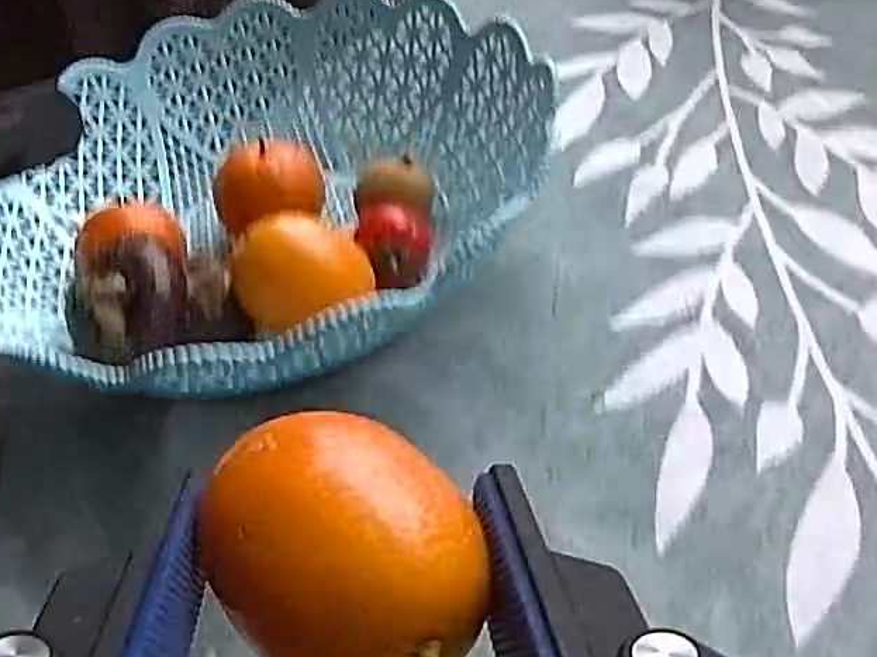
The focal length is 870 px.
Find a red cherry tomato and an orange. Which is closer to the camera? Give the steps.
Red cherry tomato: pixel (399, 239), depth ≈ 27.4 cm
Orange: pixel (344, 550), depth ≈ 10.1 cm
Comparison: 10.1 < 27.4
Answer: orange
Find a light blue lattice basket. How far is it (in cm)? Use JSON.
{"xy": [366, 75], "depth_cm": 35.3}
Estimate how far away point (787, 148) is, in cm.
28.9
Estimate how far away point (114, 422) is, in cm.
26.9
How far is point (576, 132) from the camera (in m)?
0.328
